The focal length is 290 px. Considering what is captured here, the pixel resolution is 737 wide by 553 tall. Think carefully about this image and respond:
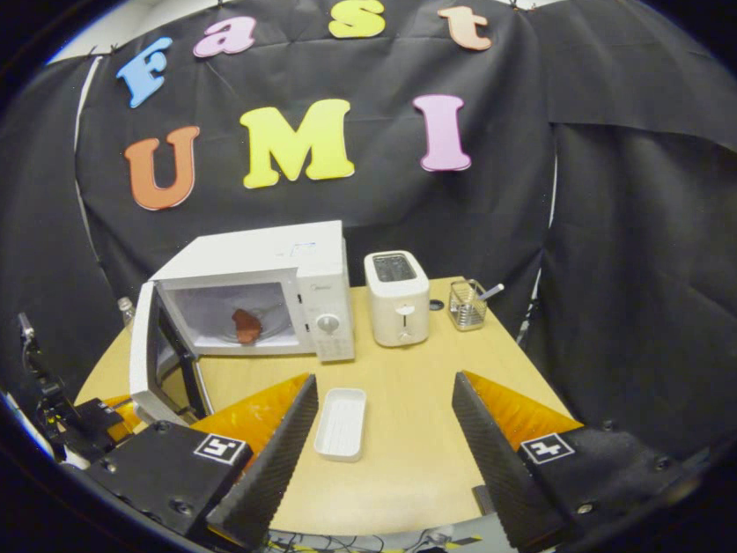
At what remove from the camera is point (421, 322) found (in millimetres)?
583

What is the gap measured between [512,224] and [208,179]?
1086 millimetres

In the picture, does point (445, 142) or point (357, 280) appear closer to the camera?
point (445, 142)

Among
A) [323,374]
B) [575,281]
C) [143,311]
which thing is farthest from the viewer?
[575,281]

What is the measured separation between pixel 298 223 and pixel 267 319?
1.294 ft

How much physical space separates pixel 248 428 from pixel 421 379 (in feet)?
1.568

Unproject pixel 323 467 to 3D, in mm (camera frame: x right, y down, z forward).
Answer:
(-72, 336, 338)

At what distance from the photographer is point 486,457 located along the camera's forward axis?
0.077m

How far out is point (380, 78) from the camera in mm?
694

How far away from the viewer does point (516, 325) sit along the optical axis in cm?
118.9

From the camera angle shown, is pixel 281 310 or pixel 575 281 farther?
pixel 575 281

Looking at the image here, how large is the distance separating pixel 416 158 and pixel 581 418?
1.271 meters

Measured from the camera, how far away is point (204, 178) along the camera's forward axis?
0.766 metres

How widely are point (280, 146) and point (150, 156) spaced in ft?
1.561

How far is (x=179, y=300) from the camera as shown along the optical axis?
51.7 centimetres

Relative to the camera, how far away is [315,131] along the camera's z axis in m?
0.768

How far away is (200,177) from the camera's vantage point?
760 millimetres

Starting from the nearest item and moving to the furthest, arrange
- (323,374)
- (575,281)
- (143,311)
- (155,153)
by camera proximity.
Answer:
(143,311), (323,374), (155,153), (575,281)

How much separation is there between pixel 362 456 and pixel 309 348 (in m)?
0.280

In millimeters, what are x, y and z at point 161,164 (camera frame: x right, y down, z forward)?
(-696, -417, 677)

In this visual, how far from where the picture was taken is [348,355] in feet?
1.823

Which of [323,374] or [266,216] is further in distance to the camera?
[266,216]

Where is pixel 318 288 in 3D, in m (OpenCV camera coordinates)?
(-0.084, 0.023, 0.465)
